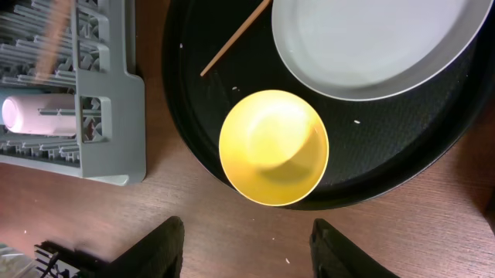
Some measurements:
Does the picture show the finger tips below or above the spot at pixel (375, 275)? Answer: Above.
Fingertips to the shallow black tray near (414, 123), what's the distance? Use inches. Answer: About 9.0 inches.
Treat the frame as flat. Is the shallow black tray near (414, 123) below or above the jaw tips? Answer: Above.
